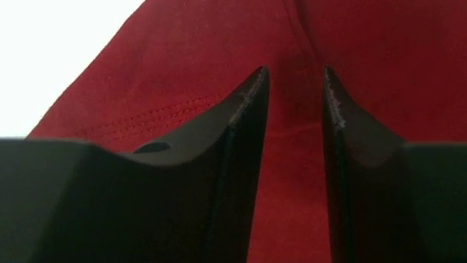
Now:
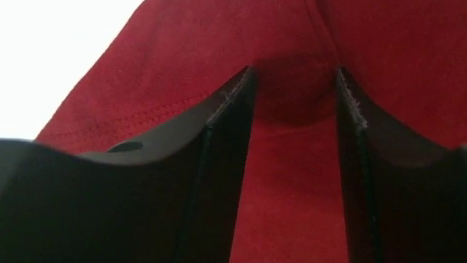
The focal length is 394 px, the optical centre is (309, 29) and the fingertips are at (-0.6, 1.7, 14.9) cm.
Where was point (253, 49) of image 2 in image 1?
[238, 57]
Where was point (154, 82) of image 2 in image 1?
[142, 88]
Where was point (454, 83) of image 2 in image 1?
[427, 93]
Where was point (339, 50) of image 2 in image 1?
[318, 58]
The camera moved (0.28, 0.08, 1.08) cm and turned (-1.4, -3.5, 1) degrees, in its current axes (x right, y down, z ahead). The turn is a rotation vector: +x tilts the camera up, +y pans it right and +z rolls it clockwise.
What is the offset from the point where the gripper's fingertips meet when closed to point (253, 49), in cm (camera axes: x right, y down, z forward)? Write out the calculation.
In image 1: (238, 57)
Lens distortion: small
Without the rotation = (238, 57) rotated by (1.4, 3.5, -1) degrees = (263, 48)
Disparity in x = 263 − 253 = 10 px
Pixels from centre = 263 − 309 = -46 px
Depth = (focal length × move right − pixels from centre × move ahead) ÷ disparity = (394 × 0.28 − (-46) × 1.08) ÷ 10 = (110.32 − (-49.68)) ÷ 10 = 160 ÷ 10 = 16.0 cm
Right of the camera = (x − centre x) × depth ÷ focal length = (253 − 309) × 16.0 ÷ 394 = -2.3 cm
Down from the camera = (y − centre y) × depth ÷ focal length = (49 − 29) × 16.0 ÷ 394 = 0.8 cm
Offset = (right, down, depth) − fingertips = (-2.3, 0.8, 16.0) − (-0.6, 1.7, 14.9) = (-1.7, -0.9, 1.1) cm
Between the fingers? maybe
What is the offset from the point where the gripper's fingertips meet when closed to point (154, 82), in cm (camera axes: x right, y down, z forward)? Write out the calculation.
In image 1: (142, 88)
Lens distortion: small
Without the rotation = (142, 88) rotated by (1.4, 3.5, -1) degrees = (171, 80)
Disparity in x = 171 − 154 = 17 px
Pixels from centre = 171 − 309 = -138 px
Depth = (focal length × move right − pixels from centre × move ahead) ÷ disparity = (394 × 0.28 − (-138) × 1.08) ÷ 17 = (110.32 − (-149.04)) ÷ 17 = 259.36 ÷ 17 = 15.3 cm
Right of the camera = (x − centre x) × depth ÷ focal length = (154 − 309) × 15.3 ÷ 394 = -6.0 cm
Down from the camera = (y − centre y) × depth ÷ focal length = (82 − 29) × 15.3 ÷ 394 = 2.1 cm
Offset = (right, down, depth) − fingertips = (-6.0, 2.1, 15.3) − (-0.6, 1.7, 14.9) = (-5.4, 0.4, 0.4) cm
Between the fingers? no
